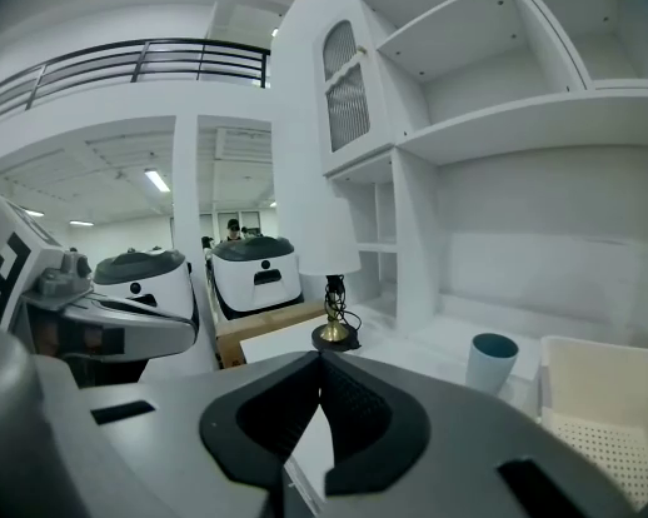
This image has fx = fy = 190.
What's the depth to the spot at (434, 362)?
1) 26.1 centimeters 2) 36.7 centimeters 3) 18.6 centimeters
2)
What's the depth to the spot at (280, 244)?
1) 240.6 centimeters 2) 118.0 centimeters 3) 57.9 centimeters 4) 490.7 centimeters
2)
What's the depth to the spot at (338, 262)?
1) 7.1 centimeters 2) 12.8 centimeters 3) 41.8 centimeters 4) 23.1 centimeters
3)
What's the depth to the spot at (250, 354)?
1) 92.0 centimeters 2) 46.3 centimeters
2)
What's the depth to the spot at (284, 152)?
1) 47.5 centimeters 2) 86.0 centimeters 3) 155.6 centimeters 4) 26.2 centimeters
3)
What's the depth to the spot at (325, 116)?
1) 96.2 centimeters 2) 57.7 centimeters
2)
